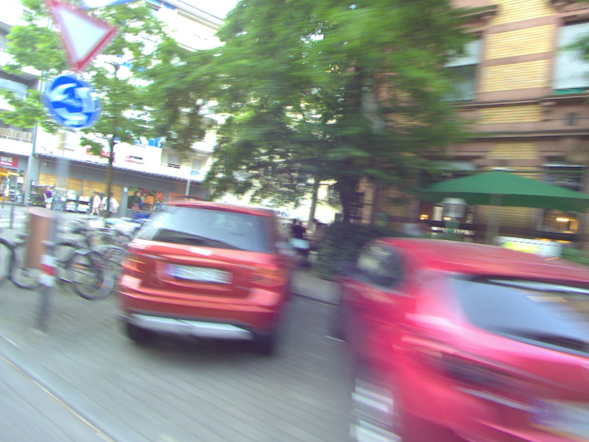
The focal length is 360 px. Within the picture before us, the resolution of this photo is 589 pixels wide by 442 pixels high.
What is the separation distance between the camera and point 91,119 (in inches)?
182

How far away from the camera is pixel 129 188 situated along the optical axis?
2984cm

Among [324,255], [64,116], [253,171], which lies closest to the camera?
[64,116]

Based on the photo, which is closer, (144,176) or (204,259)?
(204,259)

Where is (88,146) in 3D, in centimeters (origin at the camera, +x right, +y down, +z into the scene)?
(-593, -207, 1083)

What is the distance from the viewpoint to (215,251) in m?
3.60

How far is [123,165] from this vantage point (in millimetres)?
29629

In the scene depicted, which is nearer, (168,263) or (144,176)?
(168,263)

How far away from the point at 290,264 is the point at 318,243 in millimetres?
6499

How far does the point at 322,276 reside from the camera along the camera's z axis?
860cm

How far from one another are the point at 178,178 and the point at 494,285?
98.1 feet

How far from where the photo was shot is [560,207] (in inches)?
358

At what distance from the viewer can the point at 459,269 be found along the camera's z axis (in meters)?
2.09

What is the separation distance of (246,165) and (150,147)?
25.3 meters

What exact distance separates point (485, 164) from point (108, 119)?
402 inches

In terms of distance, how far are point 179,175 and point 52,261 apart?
2812 cm

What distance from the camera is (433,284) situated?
213 cm

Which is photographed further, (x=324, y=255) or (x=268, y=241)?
(x=324, y=255)

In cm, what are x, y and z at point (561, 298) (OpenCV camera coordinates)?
(151, 42, 197)

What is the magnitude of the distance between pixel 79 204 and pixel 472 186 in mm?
28321

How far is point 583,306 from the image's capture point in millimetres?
1980

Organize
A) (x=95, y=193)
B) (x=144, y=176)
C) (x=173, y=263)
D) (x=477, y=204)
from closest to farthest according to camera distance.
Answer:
(x=173, y=263) < (x=477, y=204) < (x=95, y=193) < (x=144, y=176)

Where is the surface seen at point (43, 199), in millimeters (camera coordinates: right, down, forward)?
(-18031, -1455, 27093)
